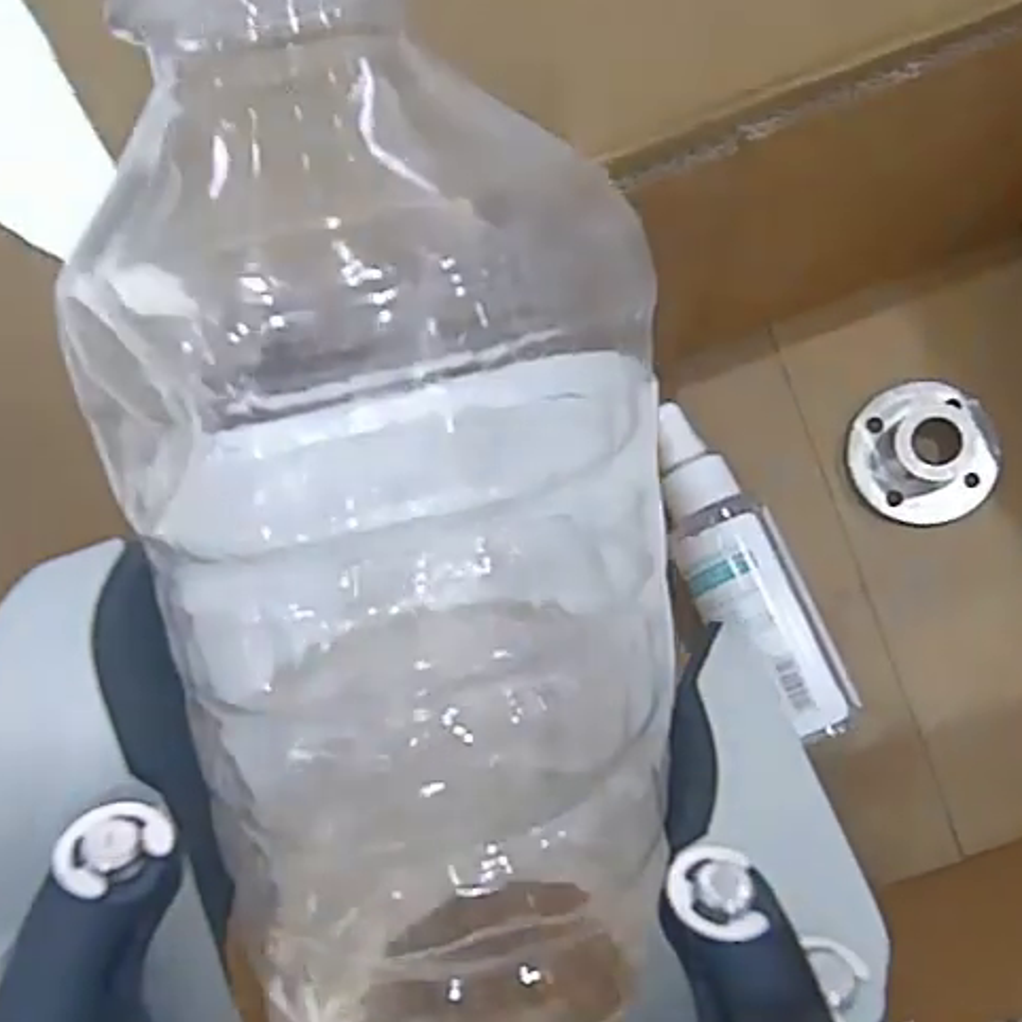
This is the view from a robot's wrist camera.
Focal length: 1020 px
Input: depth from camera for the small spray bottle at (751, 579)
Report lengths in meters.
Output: 0.382 meters
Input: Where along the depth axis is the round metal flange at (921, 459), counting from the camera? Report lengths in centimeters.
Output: 39.1 centimeters
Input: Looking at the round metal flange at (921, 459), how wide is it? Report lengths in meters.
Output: 0.059 meters
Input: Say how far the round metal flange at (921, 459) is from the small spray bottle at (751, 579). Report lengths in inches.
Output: 3.4 inches
